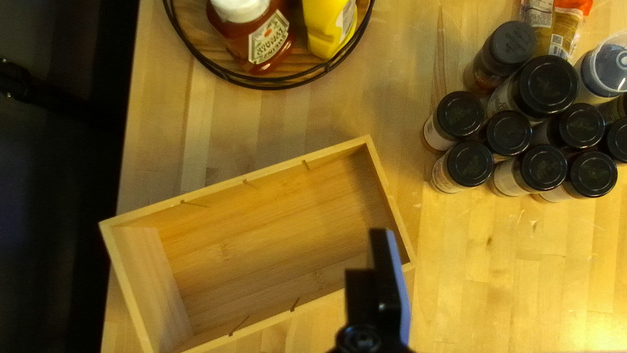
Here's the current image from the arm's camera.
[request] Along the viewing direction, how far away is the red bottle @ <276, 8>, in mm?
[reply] ~487 mm
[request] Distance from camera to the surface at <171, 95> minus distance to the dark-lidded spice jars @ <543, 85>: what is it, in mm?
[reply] ~153 mm
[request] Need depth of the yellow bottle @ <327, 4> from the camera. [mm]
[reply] ~453 mm
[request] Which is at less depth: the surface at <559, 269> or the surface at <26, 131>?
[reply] the surface at <559, 269>
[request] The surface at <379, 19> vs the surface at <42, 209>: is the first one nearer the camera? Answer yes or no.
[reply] yes
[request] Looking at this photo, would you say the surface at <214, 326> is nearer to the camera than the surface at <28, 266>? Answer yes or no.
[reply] yes
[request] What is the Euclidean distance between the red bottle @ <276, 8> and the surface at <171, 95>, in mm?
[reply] ~188 mm
